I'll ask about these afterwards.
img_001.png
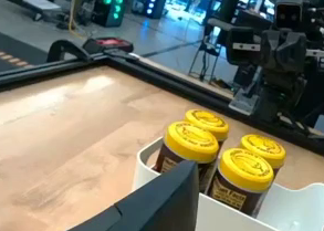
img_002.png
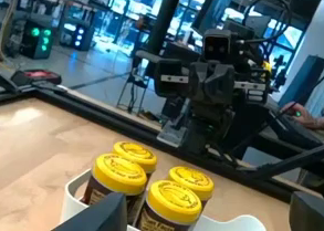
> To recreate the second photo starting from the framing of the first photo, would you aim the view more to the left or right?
right
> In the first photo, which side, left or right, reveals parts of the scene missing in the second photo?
left
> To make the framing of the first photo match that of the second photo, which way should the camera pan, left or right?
right
